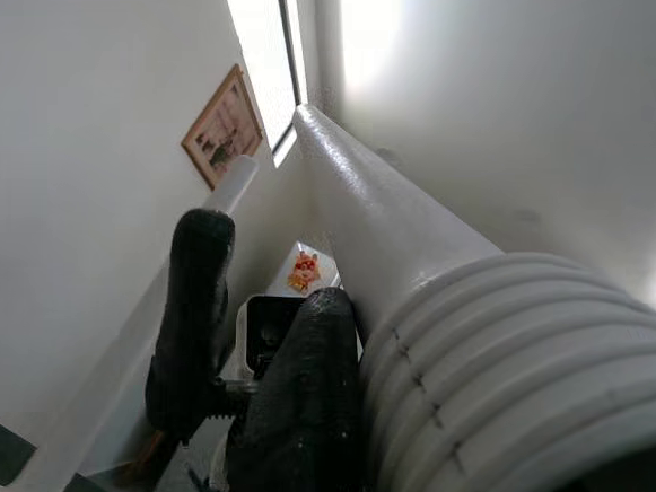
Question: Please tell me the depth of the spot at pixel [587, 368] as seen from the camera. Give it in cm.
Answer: 6.4 cm

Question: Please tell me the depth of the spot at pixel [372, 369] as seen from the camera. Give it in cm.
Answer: 7.6 cm

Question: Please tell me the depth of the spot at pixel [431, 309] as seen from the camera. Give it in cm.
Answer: 7.6 cm

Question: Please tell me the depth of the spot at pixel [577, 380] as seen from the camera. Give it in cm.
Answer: 6.2 cm

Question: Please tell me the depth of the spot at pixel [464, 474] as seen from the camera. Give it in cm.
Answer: 6.1 cm

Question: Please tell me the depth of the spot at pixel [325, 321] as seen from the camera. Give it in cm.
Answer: 8.3 cm

